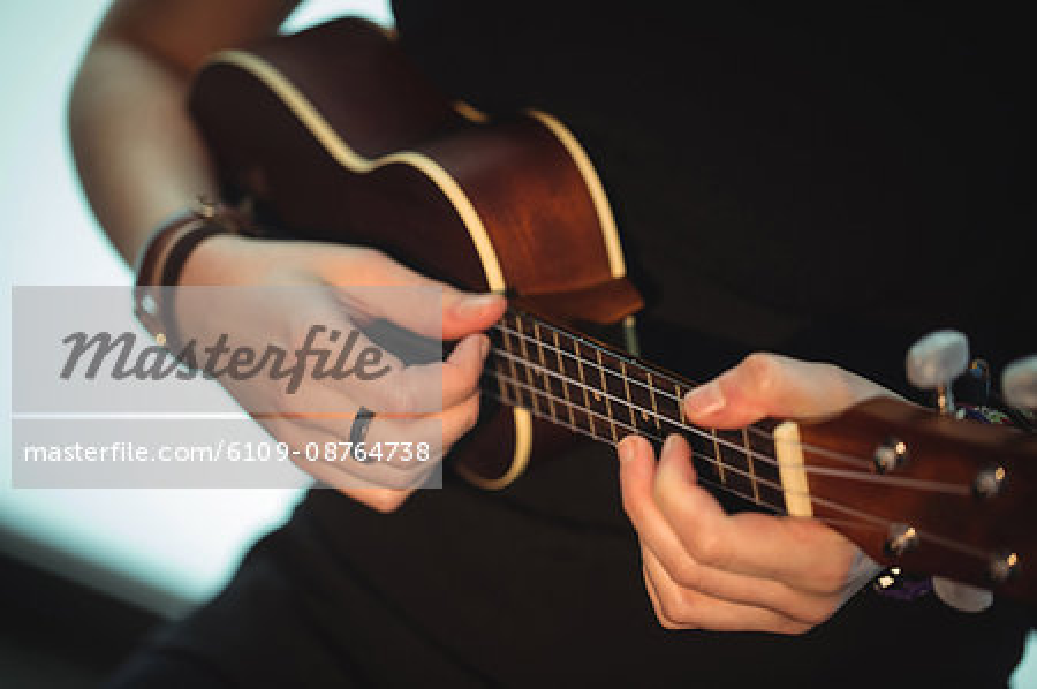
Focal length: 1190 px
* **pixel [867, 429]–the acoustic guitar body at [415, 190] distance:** 25 cm.
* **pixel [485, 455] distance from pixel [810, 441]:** 21 cm.
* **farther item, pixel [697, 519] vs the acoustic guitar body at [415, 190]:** The acoustic guitar body at [415, 190].
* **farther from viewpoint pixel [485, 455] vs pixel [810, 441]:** Pixel [485, 455].
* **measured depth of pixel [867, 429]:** 40 cm.
